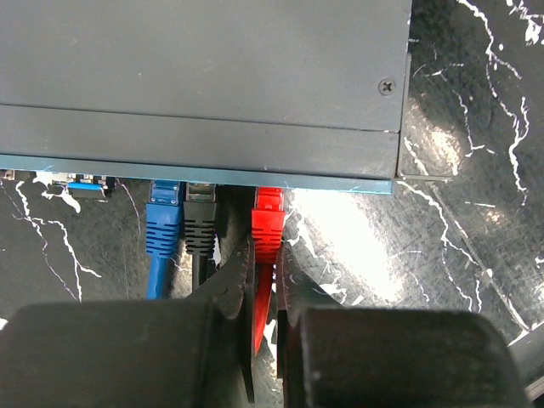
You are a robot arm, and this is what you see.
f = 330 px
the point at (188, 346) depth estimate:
3.7 centimeters.
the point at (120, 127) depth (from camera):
10.6 centimeters.
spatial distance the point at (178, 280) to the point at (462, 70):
16.2 centimeters.
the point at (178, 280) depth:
15.3 centimeters.
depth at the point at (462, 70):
15.1 centimeters.
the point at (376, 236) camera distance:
15.5 centimeters.
